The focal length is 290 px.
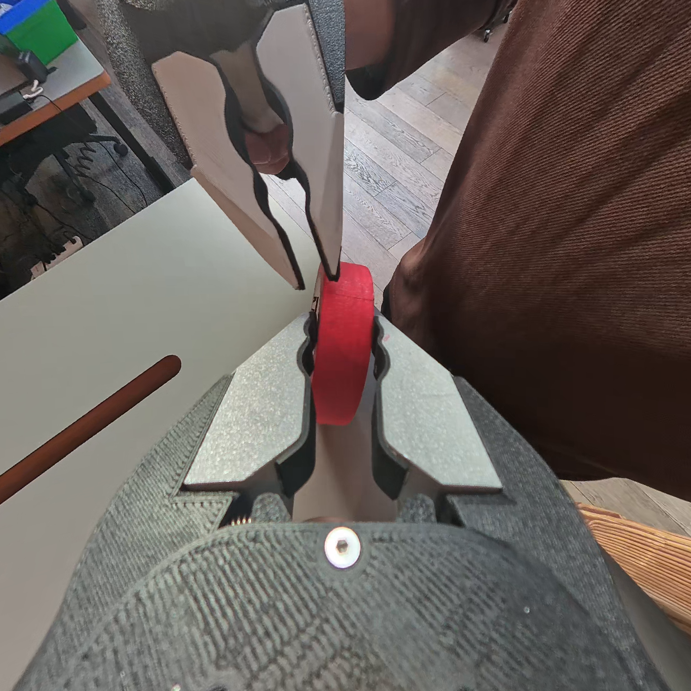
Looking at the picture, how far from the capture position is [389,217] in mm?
1467

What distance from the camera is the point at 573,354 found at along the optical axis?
0.145 meters

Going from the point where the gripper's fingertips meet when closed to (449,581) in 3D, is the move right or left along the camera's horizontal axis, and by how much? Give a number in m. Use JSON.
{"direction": "right", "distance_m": 0.017}

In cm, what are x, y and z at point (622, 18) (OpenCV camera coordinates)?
(9.2, -10.9, 9.7)

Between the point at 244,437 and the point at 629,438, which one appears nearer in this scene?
the point at 244,437

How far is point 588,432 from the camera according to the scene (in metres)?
0.170

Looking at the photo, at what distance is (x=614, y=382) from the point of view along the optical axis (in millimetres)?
136

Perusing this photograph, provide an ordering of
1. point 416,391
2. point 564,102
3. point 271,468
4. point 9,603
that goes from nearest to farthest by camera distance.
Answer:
point 271,468 → point 416,391 → point 564,102 → point 9,603

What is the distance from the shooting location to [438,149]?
1575mm

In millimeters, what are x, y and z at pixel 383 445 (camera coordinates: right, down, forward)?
(9, 25, 72)

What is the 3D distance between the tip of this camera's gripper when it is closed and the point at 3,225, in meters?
2.633

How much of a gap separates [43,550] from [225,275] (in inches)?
9.29

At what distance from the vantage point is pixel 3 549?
0.668 ft

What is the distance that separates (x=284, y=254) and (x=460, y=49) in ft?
8.480

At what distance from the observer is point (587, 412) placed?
159 mm

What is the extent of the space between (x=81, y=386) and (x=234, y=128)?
0.241m

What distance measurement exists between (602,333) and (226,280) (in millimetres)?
259

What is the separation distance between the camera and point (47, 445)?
0.225 m

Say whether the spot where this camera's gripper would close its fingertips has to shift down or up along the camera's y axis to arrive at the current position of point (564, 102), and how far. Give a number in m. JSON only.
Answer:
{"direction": "up", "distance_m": 0.084}

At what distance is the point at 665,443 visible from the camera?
0.449 feet

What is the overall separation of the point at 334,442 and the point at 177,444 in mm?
144

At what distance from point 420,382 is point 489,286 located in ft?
0.378

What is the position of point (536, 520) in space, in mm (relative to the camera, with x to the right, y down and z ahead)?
(38, 35, 57)

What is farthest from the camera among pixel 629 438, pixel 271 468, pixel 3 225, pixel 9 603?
pixel 3 225

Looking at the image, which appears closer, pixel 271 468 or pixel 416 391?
pixel 271 468

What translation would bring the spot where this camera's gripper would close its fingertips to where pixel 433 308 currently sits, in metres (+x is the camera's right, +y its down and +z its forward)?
(0.072, -0.015, 0.085)

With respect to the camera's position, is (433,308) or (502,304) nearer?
(502,304)
